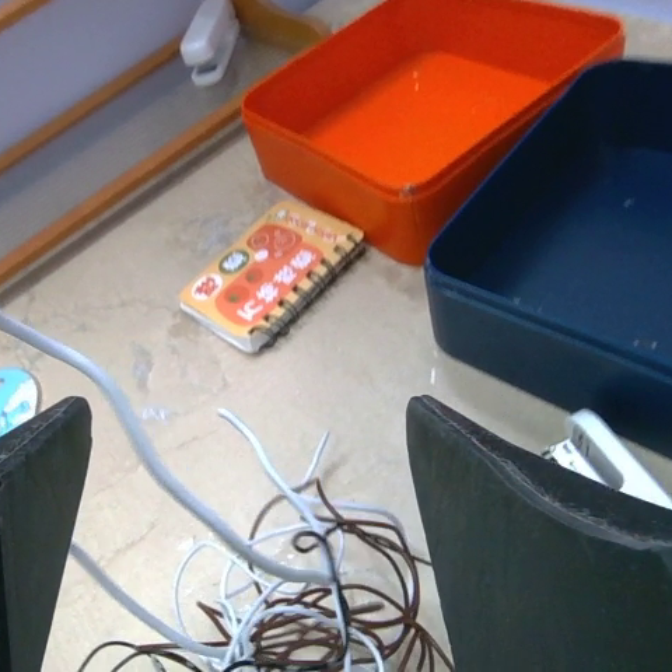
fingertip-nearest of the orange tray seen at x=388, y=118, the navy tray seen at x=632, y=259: The navy tray
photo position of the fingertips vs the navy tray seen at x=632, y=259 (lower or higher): Lower
